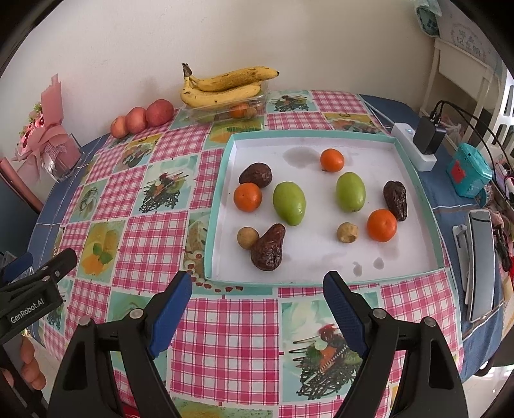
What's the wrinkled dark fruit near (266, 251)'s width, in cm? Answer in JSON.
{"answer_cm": 2.9}
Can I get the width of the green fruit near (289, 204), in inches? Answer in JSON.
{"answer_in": 1.5}
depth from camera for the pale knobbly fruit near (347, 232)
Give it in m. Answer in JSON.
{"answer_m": 0.203}
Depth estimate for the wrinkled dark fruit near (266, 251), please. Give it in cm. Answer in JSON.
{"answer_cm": 19.8}
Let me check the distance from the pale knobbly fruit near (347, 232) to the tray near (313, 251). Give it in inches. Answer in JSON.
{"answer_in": 1.8}
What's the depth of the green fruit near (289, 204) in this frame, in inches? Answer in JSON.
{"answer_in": 8.6}
